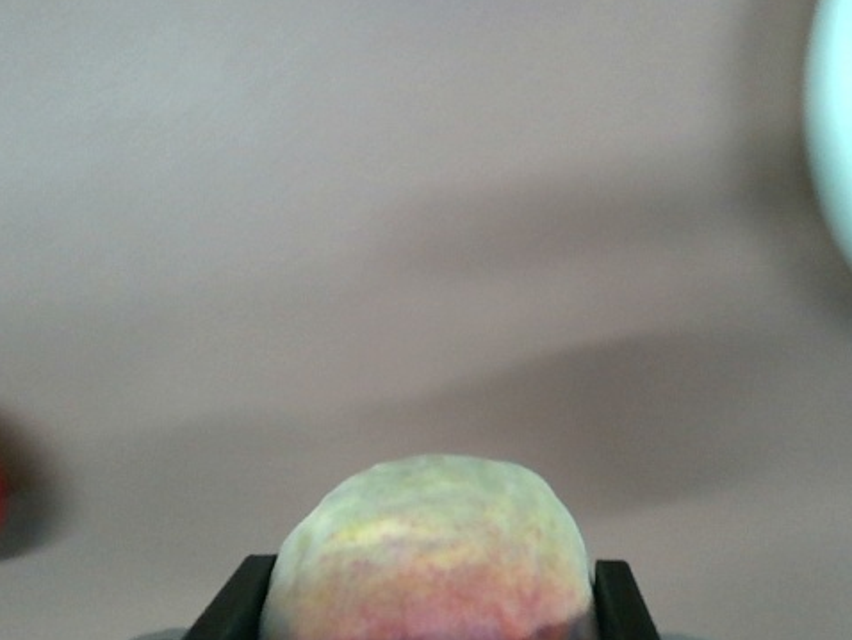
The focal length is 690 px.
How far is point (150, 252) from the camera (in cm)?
27.3
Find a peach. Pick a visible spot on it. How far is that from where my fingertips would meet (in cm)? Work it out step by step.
Where the fingertips would meet: at (442, 587), depth ≈ 16.4 cm
Peach: at (432, 590), depth ≈ 11.8 cm
Ahead = object depth − fingertip depth = 11.8 − 16.4 = -4.6 cm
Right of the fingertips ≈ 0.1 cm
Down from the fingertips ≈ -1.6 cm
Distance = √(ahead² + right² + down²) = √((-4.6)² + 0.1² + (-1.6)²) = 4.9 cm
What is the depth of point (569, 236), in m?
0.278
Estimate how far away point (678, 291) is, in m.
0.286
